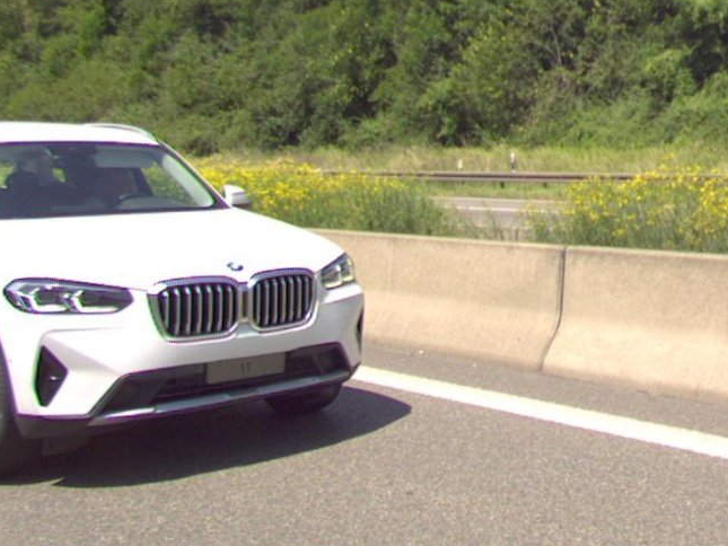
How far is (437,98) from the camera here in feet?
163

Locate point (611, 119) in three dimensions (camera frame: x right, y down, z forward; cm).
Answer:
(964, -586, 4376)

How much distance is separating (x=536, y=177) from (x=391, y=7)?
73.4 feet

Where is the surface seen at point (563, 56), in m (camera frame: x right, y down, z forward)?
(8.02, -8.54, 45.34)

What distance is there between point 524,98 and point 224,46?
1211 inches

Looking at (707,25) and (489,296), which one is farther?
(707,25)

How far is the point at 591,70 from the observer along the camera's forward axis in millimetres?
46342

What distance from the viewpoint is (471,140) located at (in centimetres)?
4920

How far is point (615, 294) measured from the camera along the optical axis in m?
7.03

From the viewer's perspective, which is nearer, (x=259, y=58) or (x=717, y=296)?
(x=717, y=296)

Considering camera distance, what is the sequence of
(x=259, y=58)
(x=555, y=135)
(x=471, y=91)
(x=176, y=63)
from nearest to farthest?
(x=555, y=135) → (x=471, y=91) → (x=259, y=58) → (x=176, y=63)

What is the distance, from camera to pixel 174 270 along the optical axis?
6.90 m

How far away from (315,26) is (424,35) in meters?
12.0

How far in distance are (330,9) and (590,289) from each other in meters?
56.6

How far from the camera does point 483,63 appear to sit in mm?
46135

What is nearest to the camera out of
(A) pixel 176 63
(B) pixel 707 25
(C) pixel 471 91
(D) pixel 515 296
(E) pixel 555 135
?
(D) pixel 515 296

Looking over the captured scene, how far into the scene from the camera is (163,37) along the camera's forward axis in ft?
270

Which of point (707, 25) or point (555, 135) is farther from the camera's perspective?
point (555, 135)

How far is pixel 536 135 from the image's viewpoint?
45973mm

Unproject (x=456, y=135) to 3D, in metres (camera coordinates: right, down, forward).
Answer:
(3.96, -5.72, 49.28)

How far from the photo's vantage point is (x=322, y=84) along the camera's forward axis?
58907 millimetres

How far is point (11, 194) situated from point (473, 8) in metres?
44.5

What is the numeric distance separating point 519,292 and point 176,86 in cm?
6654
